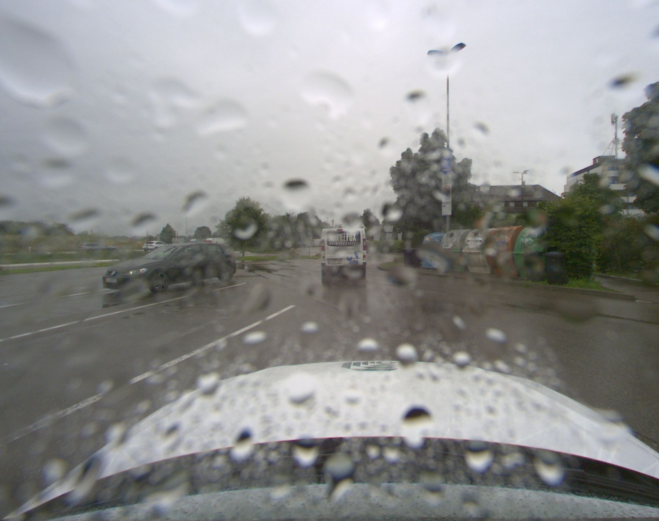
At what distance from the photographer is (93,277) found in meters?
15.3

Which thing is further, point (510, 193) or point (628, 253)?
point (510, 193)

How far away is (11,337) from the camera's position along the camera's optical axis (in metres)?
6.19

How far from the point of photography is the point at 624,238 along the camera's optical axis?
13.3 meters

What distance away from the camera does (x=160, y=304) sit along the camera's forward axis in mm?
8525

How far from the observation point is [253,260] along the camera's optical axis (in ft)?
86.6

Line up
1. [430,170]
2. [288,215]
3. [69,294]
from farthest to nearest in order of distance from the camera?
[288,215]
[430,170]
[69,294]

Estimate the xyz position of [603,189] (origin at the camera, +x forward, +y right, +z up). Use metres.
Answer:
(21.75, 20.09, 5.06)

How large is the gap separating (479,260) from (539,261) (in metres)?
2.57

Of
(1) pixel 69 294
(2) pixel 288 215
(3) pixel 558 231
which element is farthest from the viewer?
(2) pixel 288 215

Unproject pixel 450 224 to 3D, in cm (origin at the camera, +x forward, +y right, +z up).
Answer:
(1851, 717, 209)

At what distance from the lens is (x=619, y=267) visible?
1319 centimetres

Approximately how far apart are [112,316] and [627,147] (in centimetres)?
1652

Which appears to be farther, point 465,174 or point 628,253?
point 465,174

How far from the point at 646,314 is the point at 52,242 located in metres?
65.9

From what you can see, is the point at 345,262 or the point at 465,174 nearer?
the point at 345,262

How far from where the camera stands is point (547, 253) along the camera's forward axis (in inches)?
338

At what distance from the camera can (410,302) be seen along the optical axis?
7.53 metres

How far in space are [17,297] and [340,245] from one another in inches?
380

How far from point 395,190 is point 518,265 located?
9621mm

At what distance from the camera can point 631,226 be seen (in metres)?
11.4

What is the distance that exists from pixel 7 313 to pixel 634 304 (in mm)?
13615

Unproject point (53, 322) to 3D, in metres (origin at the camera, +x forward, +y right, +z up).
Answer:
(7.05, -5.22, -1.15)
